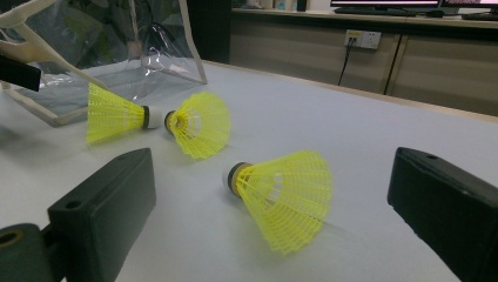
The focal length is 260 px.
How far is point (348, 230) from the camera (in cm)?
17.8
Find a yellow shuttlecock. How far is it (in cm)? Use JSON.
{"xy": [197, 123], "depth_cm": 28.6}
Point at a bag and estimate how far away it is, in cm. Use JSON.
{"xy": [113, 44], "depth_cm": 36.0}
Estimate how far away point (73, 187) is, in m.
0.21
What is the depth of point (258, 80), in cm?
49.1
